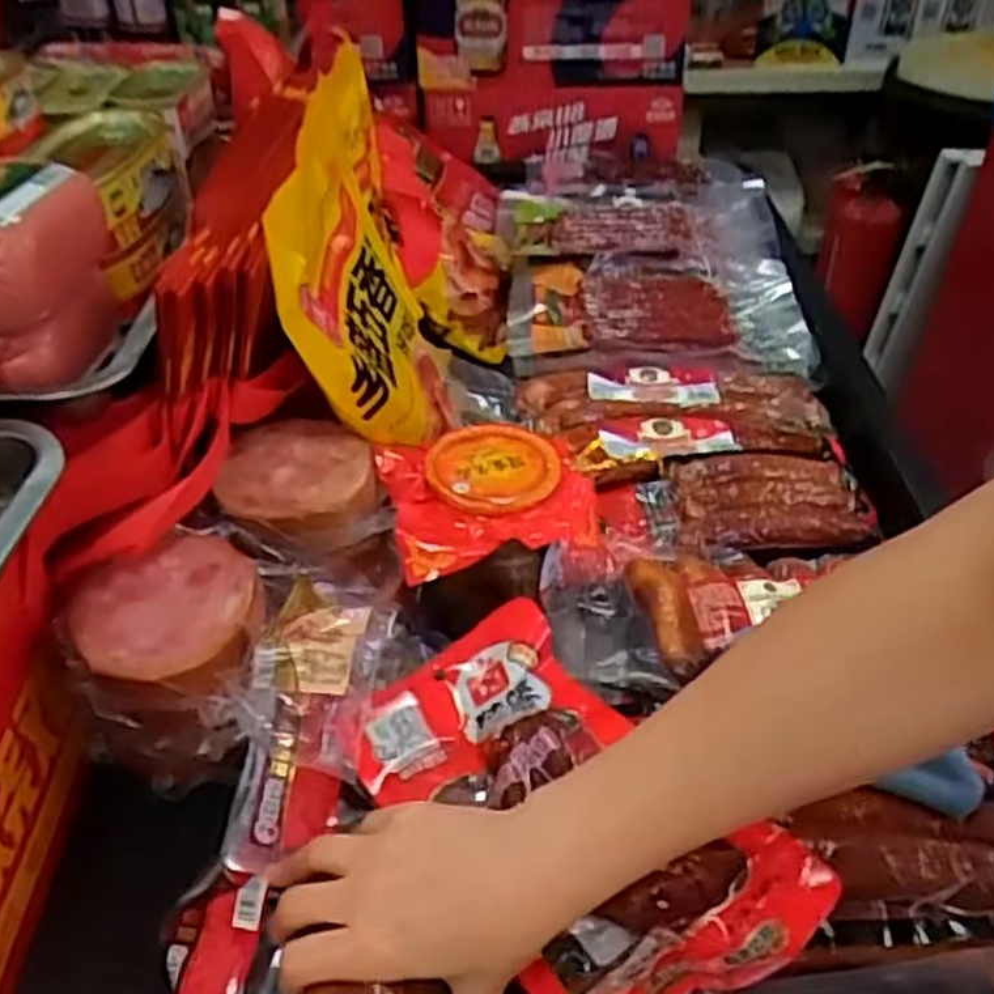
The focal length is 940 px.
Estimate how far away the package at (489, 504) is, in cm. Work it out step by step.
Edge pixels: (394, 534), (592, 483)
True size ~ 12.4 cm
Size in the image = sqrt((592 - 394)**2 + (534 - 483)**2) = 204 px
Depth = focal length * true size / size in the image = 940 * 12.4 / 204 = 57.1 cm
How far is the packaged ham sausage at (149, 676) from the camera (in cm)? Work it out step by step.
Edge pixels: (183, 528), (183, 790)
True size ~ 14.2 cm
Size in the image = 790 - 528 = 262 px
Depth = focal length * true size / size in the image = 940 * 14.2 / 262 = 50.9 cm
